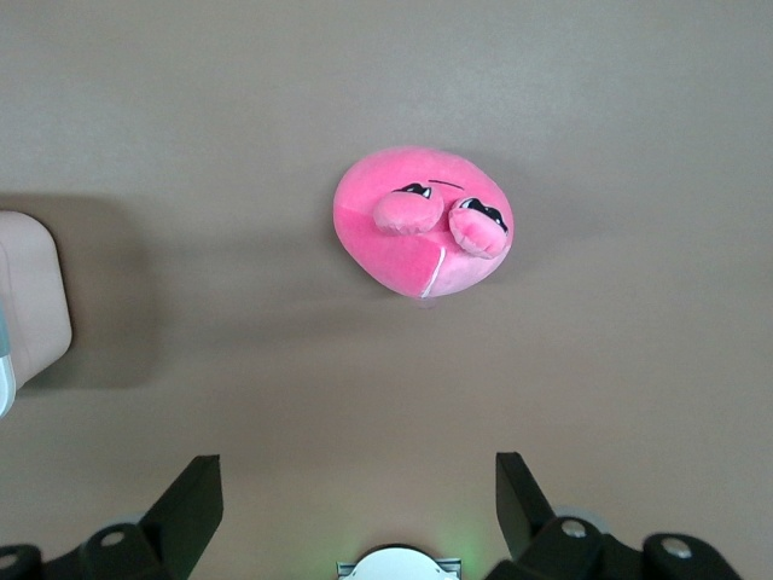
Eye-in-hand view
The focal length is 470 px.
Width of the toy @ (419, 216) please.
16.9 cm
